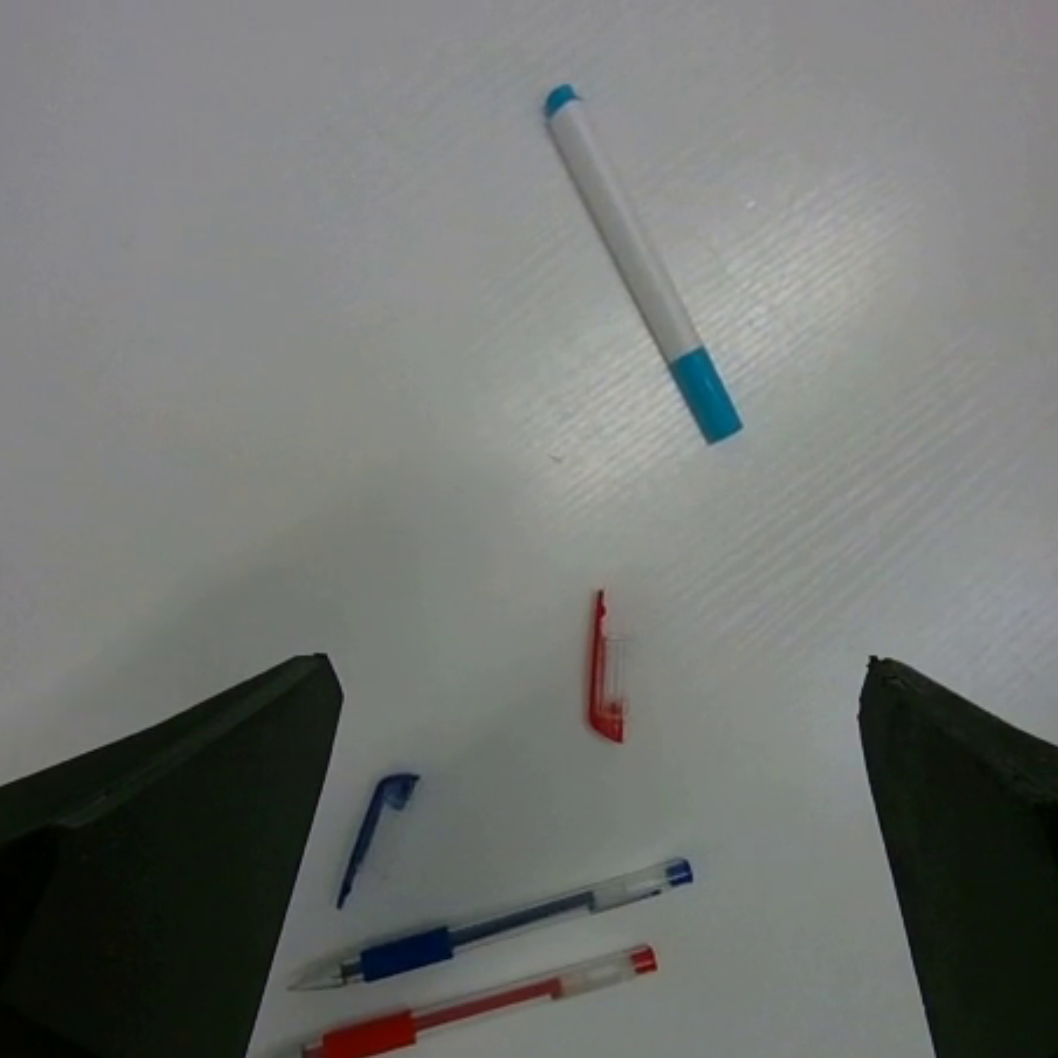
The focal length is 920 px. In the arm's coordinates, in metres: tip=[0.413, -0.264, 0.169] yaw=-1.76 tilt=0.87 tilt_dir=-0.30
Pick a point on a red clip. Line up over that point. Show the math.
Red clip: pixel (605, 703)
Spot straight below the gripper: (549, 616)
Offset right in the image ~ 0.018 m
Offset up in the image ~ -0.030 m
Image right, in the arm's axes = (cos(yaw), sin(yaw)) = (cos(-1.76), sin(-1.76)) = (-0.188, -0.982)
Image up, in the arm's axes = (-sin(yaw), cos(yaw)) = (0.982, -0.188)
Move = offset right * image right + offset up * image up = 0.018 * (-0.188, -0.982) + (-0.030) * (0.982, -0.188) = (-0.033, -0.012) m
Goal = tip + move = (0.413, -0.264) + (-0.033, -0.012) = (0.380, -0.276) m
Length of the move = sqrt((-0.033)**2 + (-0.012)**2) = 0.035 m
Lined up to begin with (within 0.02 m)? 0.035 >= 0.02, so no
